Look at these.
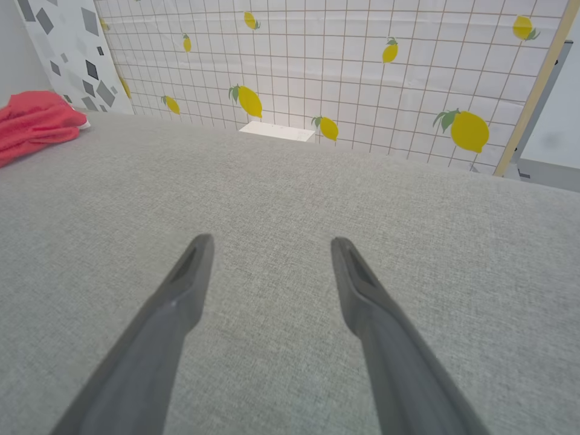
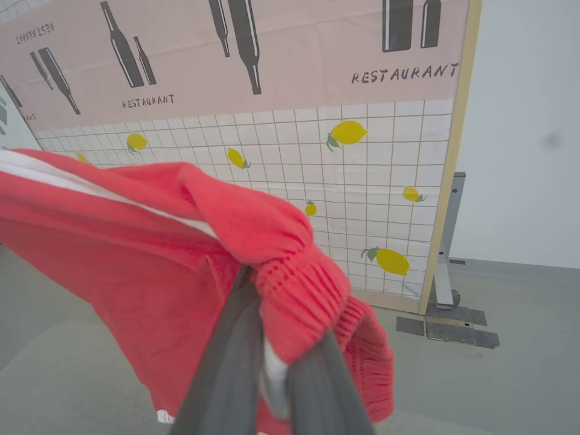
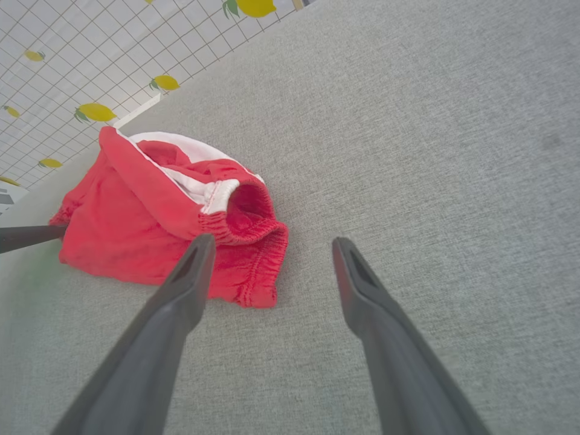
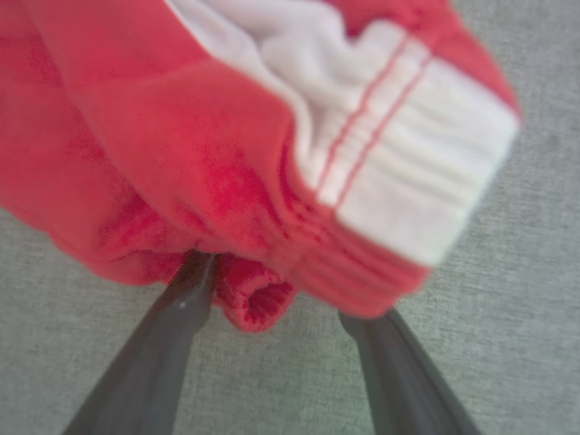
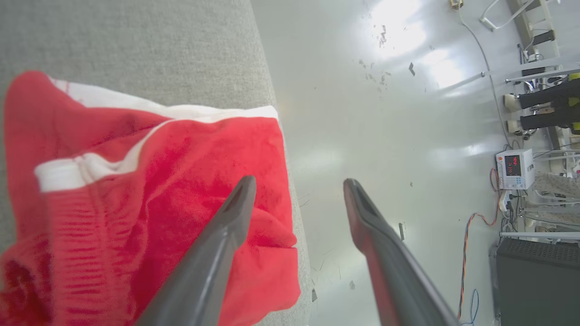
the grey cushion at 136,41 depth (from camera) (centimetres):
14.2
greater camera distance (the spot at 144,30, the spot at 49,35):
spot at 144,30
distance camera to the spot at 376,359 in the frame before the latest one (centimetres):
7.1
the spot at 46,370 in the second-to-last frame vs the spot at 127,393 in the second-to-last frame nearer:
spot at 127,393 in the second-to-last frame
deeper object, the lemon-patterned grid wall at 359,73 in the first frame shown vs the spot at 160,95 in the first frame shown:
spot at 160,95 in the first frame shown
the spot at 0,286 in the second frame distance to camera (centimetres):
127.3
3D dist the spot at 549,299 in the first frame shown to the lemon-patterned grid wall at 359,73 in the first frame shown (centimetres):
67.5
